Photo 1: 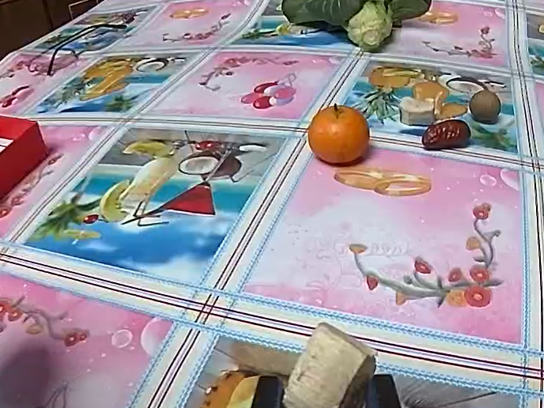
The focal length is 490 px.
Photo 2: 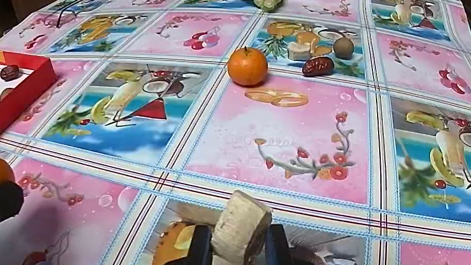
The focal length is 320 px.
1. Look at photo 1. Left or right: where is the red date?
right
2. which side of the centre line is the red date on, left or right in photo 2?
right
